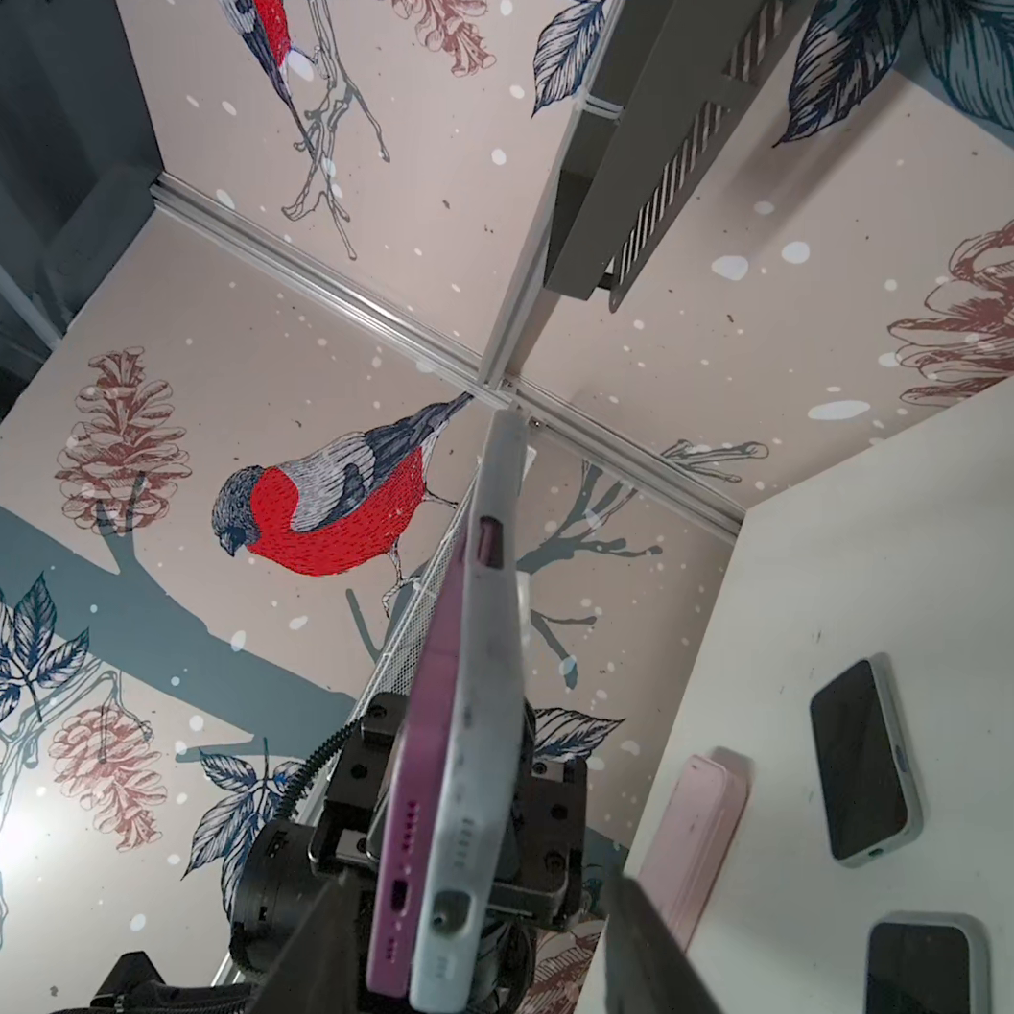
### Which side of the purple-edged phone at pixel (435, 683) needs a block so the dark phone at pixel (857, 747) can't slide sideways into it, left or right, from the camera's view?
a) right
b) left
a) right

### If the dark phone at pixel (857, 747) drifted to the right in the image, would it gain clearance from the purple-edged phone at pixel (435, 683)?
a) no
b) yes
b) yes

